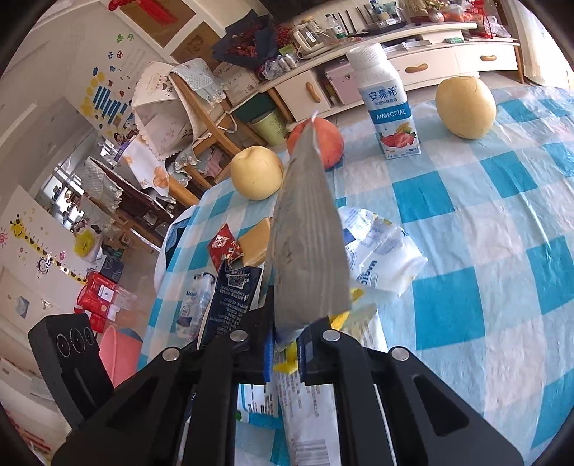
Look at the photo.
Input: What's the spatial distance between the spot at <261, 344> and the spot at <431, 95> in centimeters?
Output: 148.7
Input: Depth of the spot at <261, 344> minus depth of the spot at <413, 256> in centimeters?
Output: -8.4
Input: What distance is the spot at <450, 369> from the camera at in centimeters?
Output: 10.4
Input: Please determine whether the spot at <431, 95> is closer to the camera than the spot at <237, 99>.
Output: Yes
